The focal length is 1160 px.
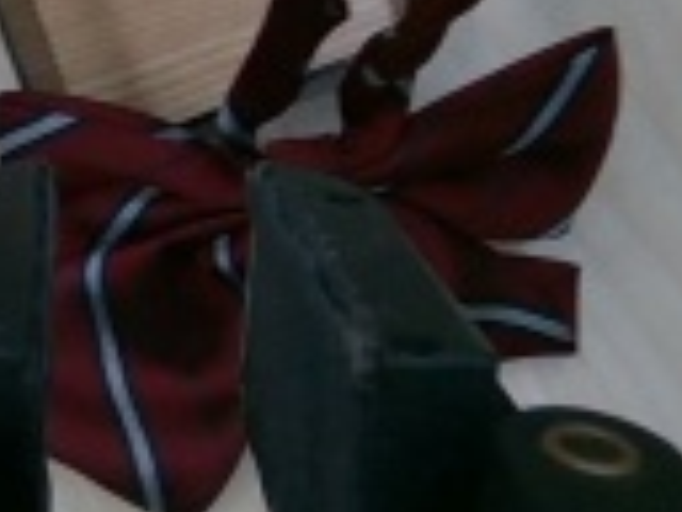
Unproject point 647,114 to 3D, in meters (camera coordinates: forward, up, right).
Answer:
(0.311, 0.036, 0.072)

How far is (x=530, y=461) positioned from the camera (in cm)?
7.6

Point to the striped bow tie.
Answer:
(146, 269)

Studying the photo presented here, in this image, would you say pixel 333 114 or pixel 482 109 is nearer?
pixel 482 109

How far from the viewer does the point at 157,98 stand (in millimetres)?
277

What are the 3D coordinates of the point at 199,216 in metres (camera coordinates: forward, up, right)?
(0.255, 0.009, -0.031)

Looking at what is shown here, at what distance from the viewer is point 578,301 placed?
0.290 m

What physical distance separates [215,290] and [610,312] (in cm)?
9.7

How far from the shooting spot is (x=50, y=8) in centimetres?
27.3

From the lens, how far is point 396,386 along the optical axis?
3.04 inches

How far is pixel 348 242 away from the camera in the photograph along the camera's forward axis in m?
0.092

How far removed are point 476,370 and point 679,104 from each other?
0.821 feet

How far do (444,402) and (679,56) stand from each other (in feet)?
0.834

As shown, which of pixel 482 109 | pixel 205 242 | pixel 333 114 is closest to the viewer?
pixel 482 109

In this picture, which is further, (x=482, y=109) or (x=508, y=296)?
(x=508, y=296)

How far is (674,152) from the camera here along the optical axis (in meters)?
0.312

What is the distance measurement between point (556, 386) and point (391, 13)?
9.8 cm

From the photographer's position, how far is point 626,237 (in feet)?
1.010
